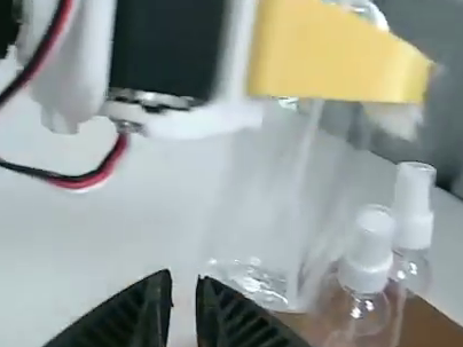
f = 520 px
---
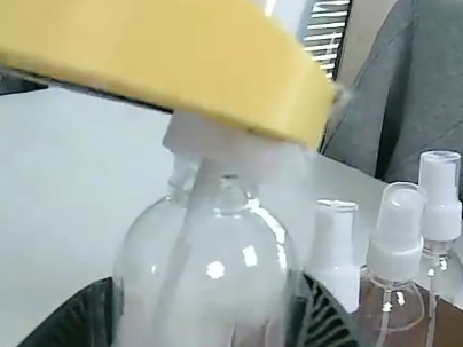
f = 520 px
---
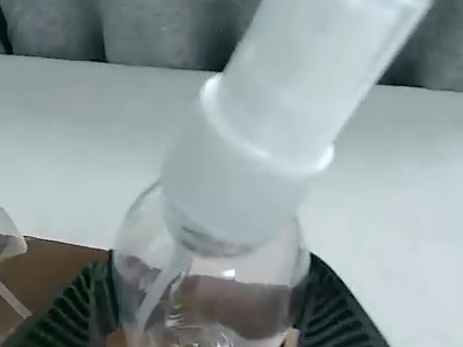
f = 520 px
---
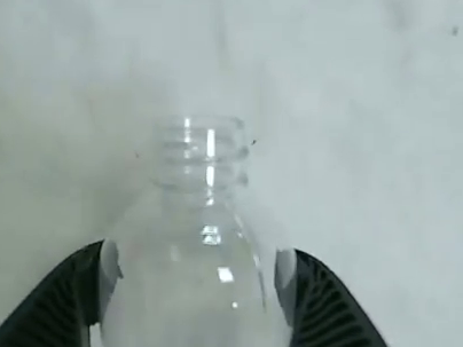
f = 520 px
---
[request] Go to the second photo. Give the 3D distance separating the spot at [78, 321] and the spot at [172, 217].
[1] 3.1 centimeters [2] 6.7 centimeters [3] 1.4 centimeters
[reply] [1]
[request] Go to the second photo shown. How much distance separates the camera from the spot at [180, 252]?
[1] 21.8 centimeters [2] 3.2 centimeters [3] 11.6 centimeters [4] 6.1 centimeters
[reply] [3]
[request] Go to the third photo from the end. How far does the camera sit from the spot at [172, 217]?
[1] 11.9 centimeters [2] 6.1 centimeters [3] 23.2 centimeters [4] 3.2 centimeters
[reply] [1]
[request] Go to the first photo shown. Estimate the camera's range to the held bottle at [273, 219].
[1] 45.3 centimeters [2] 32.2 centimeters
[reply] [1]
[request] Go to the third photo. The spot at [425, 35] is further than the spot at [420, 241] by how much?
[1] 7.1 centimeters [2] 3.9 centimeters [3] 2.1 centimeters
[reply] [1]
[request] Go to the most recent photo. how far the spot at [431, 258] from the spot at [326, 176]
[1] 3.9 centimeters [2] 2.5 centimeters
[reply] [1]
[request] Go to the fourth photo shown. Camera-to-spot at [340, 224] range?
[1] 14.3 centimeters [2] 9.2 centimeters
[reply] [1]
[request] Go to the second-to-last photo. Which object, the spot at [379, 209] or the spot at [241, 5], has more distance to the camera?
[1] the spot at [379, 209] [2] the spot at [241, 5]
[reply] [2]
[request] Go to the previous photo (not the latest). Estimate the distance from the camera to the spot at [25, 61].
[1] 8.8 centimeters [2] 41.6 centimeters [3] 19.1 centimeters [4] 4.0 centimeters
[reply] [2]
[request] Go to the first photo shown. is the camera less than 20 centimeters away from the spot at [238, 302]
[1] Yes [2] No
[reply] [1]
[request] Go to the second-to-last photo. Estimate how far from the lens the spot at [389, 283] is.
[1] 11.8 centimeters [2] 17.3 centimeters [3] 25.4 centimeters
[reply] [3]
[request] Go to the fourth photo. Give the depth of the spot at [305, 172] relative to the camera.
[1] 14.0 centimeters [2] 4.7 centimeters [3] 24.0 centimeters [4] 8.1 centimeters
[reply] [1]
